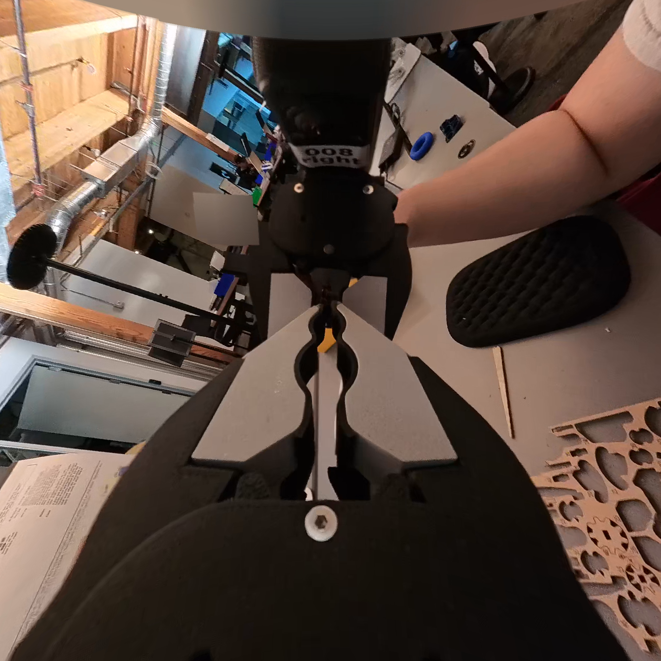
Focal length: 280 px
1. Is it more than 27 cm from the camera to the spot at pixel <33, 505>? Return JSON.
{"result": true}
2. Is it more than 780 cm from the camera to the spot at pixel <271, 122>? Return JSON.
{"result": false}
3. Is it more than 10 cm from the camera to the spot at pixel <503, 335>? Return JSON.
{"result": true}
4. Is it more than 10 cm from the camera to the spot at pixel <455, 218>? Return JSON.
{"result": true}
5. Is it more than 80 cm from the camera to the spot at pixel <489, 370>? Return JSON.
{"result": false}
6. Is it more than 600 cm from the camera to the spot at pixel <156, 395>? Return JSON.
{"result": false}
